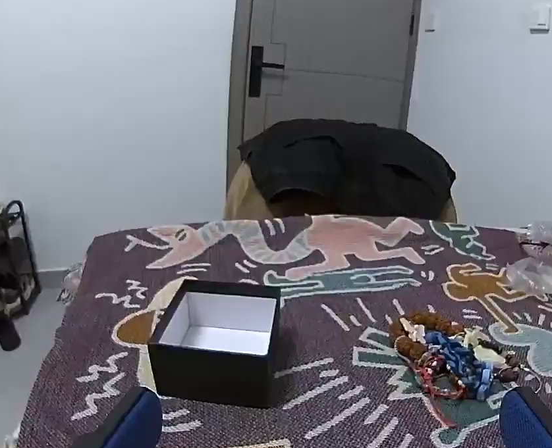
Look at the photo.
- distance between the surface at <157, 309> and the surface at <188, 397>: 0.16 m
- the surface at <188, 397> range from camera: 0.33 m
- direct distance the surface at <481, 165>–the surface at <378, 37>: 0.82 m
